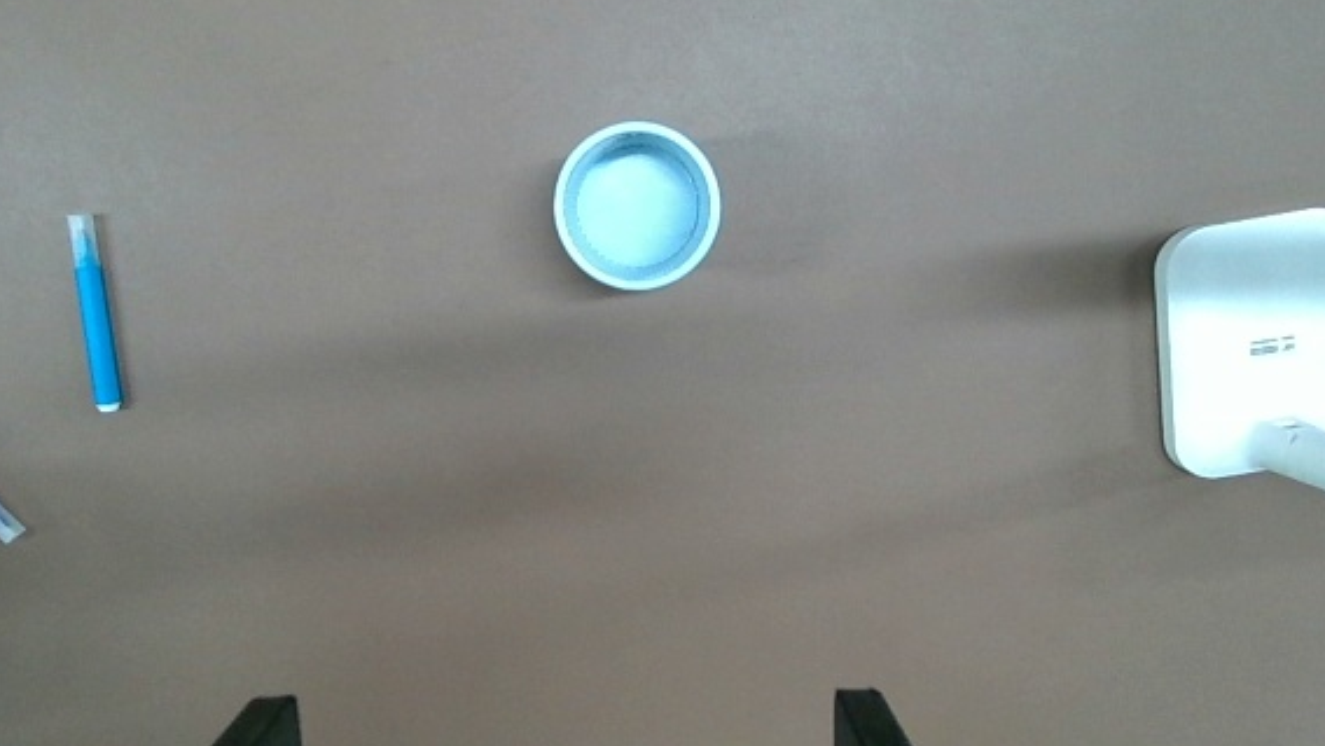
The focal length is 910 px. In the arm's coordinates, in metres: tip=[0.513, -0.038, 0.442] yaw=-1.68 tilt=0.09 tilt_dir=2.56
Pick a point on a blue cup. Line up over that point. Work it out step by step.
Blue cup: pixel (639, 204)
Spot straight below the gripper: (635, 334)
Gap right in the picture: about 0.004 m
Gap up in the picture: about 0.085 m
Picture right, in the arm's axes = (cos(yaw), sin(yaw)) = (cos(-1.68), sin(-1.68)) = (-0.109, -0.994)
Picture up, in the arm's axes = (-sin(yaw), cos(yaw)) = (0.994, -0.109)
Move = gap right * picture right + gap up * picture up = 0.004 * (-0.109, -0.994) + 0.085 * (0.994, -0.109) = (0.084, -0.013) m
Goal = tip + move = (0.513, -0.038) + (0.084, -0.013) = (0.597, -0.051) m
Length of the move = sqrt(0.084^2 + (-0.013)^2) = 0.085 m
Lined up before the move (within 0.02 m)? 0.085 >= 0.02, so no
